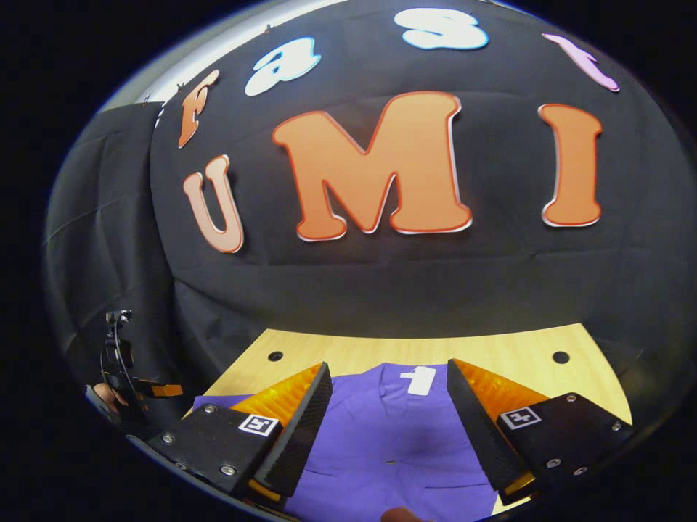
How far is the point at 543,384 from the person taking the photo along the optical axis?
0.991 ft

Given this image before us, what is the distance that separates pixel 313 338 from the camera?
70.1 cm

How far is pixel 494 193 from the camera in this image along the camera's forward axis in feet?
1.090

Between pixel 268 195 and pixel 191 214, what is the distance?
32.8 cm

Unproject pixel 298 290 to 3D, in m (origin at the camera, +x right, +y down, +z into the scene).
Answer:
(-0.134, 0.086, 0.598)

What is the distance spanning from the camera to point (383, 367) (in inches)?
20.04

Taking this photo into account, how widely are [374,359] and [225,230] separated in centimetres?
55.7

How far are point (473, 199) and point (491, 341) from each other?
44.3cm

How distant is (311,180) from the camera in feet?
1.375

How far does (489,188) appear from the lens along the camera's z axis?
12.99 inches

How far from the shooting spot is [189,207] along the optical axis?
0.571 m

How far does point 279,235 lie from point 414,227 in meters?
0.297

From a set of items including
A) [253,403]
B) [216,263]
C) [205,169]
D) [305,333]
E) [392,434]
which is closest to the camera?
[253,403]

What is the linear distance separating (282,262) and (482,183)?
1.561 feet

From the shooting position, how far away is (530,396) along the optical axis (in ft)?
0.222

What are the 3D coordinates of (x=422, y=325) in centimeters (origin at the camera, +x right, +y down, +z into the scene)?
(18.8, 18.9, 56.0)

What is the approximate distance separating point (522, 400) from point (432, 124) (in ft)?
1.346

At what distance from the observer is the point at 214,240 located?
1.945ft

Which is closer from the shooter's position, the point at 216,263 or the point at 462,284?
the point at 462,284

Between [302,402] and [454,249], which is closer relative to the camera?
[302,402]

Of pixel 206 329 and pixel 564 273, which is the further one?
pixel 206 329

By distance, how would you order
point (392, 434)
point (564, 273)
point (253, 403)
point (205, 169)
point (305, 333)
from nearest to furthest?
point (253, 403) → point (392, 434) → point (564, 273) → point (205, 169) → point (305, 333)

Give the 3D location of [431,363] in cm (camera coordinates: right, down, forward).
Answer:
(19.9, 29.1, 50.0)
